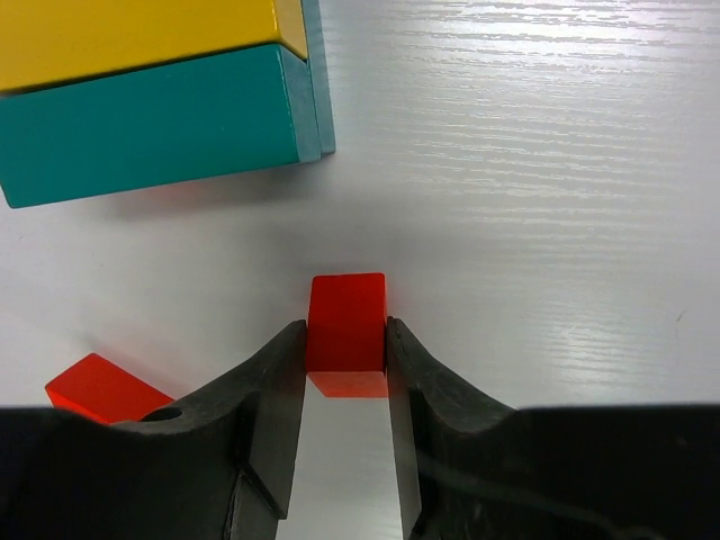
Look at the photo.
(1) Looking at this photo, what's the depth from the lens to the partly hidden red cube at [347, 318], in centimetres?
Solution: approximately 14.3 cm
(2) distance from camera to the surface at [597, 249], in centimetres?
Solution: approximately 14.5 cm
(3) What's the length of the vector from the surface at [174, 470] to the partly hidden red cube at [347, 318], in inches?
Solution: approximately 3.7 in
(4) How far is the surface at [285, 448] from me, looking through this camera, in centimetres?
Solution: approximately 10.3 cm
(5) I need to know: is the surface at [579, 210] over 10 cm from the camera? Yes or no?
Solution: yes
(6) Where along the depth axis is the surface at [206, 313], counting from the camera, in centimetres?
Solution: approximately 16.5 cm
